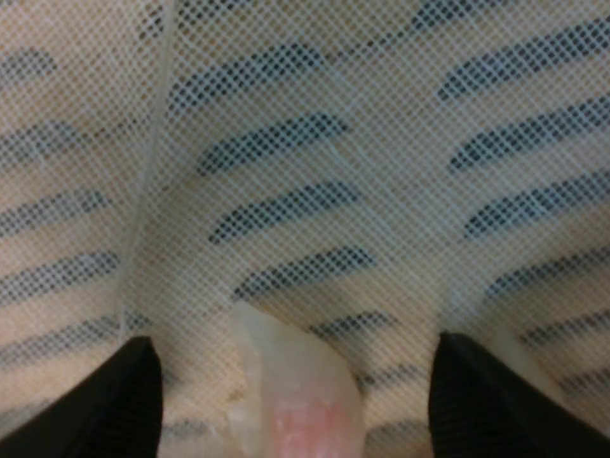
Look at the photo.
lens-to-surface at (260, 333) distance = 116 millimetres
distance between the pink-tinged dumpling at (296, 394) and the surface at (408, 84) = 64 millimetres
